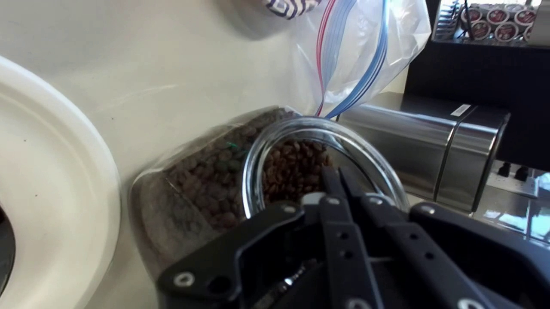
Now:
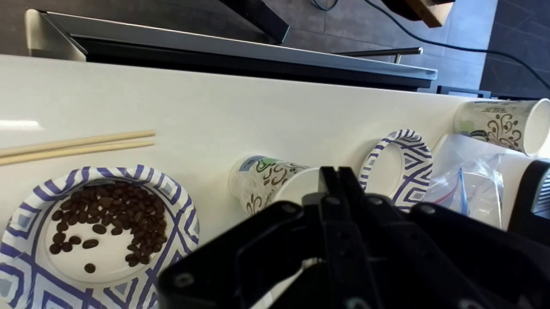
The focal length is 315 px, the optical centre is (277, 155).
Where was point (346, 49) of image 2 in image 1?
out of view
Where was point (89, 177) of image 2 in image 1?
out of view
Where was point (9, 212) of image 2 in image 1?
out of view
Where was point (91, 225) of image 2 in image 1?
out of view
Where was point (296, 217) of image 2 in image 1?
on the gripper
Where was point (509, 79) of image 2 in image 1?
out of view
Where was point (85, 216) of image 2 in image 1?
out of view
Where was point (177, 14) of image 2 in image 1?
out of view
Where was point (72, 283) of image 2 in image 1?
out of view
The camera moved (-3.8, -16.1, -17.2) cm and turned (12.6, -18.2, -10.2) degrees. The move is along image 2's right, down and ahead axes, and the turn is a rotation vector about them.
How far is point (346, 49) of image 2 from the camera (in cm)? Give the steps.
Same point in image 1: out of view, so can't triangulate
Estimated depth ≈ 144.4 cm
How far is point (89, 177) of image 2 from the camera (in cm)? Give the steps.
Same point in image 1: out of view, so can't triangulate
Estimated depth ≈ 24.4 cm
